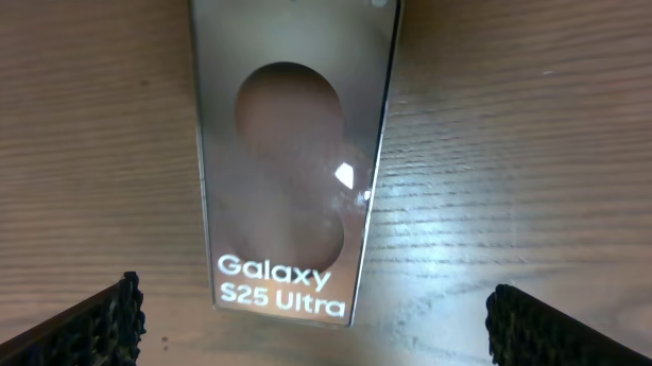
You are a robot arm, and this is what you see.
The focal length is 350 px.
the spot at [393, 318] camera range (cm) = 19.2
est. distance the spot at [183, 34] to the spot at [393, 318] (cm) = 17.4
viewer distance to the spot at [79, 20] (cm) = 13.7
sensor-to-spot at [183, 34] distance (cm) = 13.7
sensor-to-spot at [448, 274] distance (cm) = 17.7
